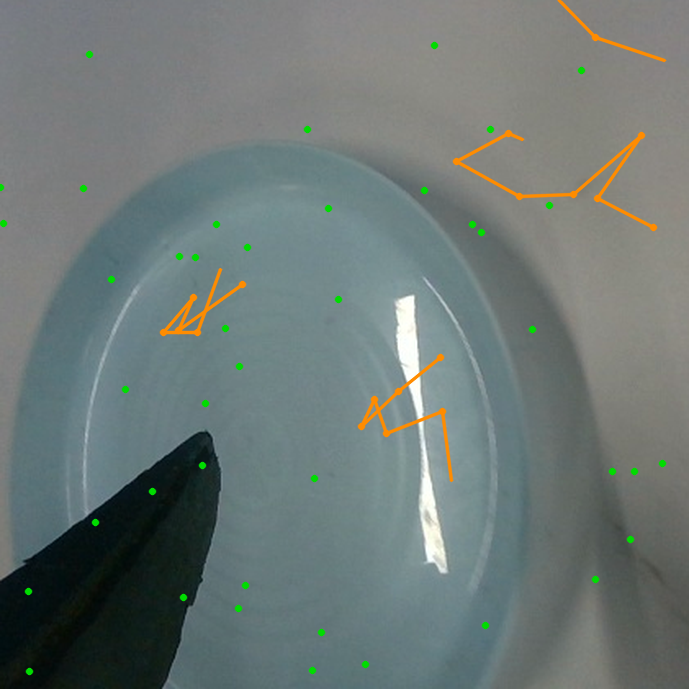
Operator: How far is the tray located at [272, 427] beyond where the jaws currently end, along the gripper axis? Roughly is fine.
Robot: 7 cm along the approach axis.
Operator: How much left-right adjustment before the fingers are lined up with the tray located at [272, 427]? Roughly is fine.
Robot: About 6 cm left, I think.
